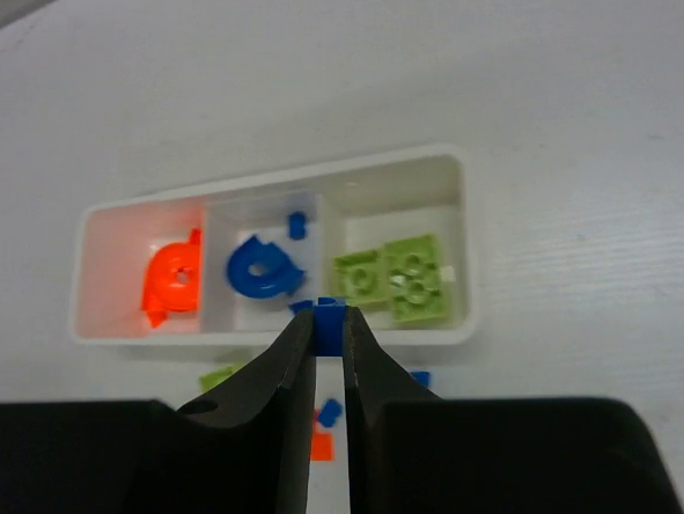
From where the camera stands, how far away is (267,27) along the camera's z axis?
370mm

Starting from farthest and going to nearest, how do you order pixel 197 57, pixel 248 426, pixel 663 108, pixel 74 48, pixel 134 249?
pixel 74 48, pixel 197 57, pixel 134 249, pixel 663 108, pixel 248 426

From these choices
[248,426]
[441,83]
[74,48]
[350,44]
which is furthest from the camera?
[74,48]

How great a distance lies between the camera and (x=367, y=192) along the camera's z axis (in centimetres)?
27.0

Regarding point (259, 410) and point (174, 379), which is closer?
point (259, 410)

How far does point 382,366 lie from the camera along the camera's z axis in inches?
3.77

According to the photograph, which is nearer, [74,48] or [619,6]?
[619,6]

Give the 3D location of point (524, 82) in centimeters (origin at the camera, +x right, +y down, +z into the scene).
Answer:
(11.3, -10.7, 27.9)

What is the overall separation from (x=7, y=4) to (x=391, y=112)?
0.520m

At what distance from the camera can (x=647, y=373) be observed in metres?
0.228

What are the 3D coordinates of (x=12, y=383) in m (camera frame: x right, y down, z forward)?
(-0.305, 0.117, 0.421)

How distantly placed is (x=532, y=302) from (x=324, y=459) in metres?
0.159

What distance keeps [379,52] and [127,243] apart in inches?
9.40

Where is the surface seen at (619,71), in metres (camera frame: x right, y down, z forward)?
(0.159, -0.107, 0.258)

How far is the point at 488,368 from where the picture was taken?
25.9 centimetres

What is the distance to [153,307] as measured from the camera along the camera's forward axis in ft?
1.076

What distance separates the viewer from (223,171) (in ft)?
1.187

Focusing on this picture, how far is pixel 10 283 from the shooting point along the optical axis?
447mm

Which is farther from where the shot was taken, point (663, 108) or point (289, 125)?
point (289, 125)

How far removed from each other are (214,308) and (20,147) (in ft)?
1.124

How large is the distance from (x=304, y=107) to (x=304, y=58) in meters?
0.041

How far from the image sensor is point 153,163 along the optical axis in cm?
39.5

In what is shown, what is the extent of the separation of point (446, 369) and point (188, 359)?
0.634ft
